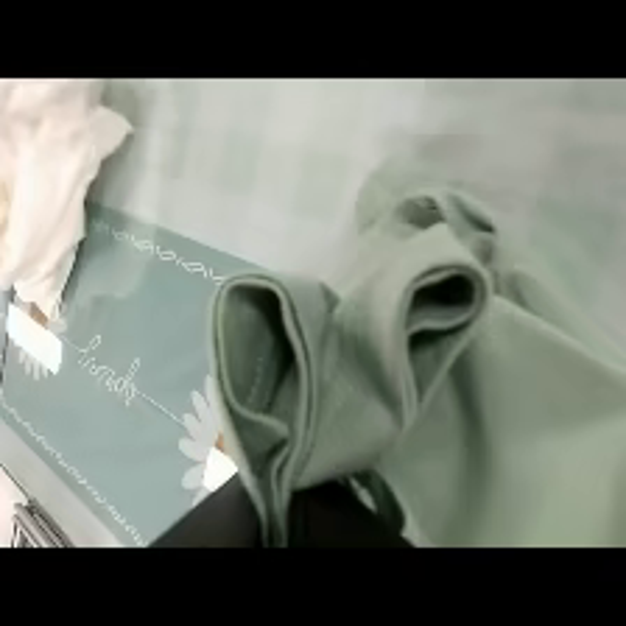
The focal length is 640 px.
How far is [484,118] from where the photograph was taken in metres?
0.318

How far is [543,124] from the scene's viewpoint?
0.298 metres

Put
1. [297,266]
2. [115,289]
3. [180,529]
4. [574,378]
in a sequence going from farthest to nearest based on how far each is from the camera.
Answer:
1. [115,289]
2. [297,266]
3. [574,378]
4. [180,529]

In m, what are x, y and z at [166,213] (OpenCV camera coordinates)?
(-0.085, -0.109, 0.518)

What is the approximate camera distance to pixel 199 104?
483mm

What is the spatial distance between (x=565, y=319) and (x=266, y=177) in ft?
0.725

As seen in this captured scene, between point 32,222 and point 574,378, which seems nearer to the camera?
point 574,378

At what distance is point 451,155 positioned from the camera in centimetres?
33.2

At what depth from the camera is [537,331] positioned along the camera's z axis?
27.9cm

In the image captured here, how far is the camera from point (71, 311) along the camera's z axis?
2.095 ft

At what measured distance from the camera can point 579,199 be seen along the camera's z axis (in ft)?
0.937

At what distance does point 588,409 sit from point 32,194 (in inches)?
19.85

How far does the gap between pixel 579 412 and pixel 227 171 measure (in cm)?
29.2

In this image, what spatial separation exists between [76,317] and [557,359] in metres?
0.475

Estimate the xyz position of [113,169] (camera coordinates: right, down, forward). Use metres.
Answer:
(-0.143, -0.162, 0.579)

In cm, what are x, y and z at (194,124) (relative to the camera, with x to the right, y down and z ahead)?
(-5.9, -17.0, 48.8)

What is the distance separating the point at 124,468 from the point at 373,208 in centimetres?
33.2

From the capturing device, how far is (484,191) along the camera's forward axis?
1.044 ft

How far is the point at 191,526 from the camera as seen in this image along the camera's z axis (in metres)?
0.139

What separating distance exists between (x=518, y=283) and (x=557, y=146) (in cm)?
6.4

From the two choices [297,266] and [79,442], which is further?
[79,442]

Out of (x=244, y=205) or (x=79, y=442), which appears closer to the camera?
(x=244, y=205)

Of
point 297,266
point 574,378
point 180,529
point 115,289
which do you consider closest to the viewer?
point 180,529
